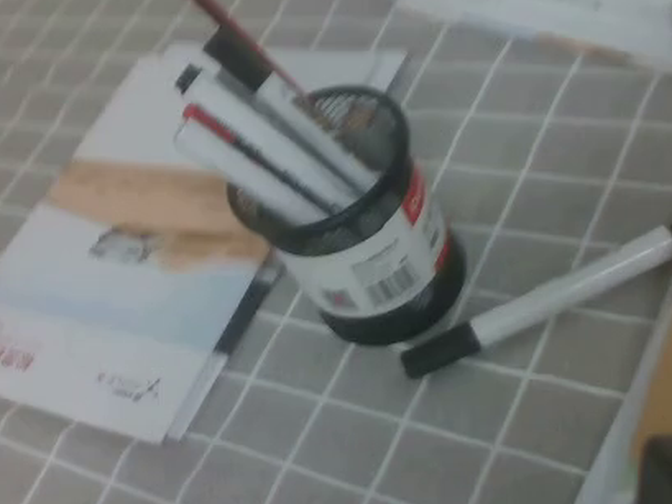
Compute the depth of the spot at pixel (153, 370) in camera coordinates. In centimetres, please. 54.4cm
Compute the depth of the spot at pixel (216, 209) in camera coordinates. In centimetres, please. 60.0cm
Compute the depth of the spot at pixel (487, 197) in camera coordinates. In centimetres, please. 51.5cm
